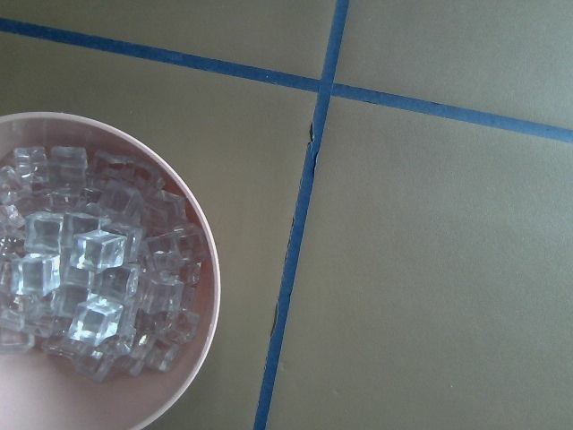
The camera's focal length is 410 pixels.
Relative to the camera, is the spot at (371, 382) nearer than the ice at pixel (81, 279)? no
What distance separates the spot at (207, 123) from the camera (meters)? 0.332 m or so.
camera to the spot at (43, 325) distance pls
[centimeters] Depth: 29.0 cm.
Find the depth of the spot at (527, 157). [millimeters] The spot at (527, 157) sits about 338 mm away.
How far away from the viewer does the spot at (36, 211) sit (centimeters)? It's about 28.3 cm away.
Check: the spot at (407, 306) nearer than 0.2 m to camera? no
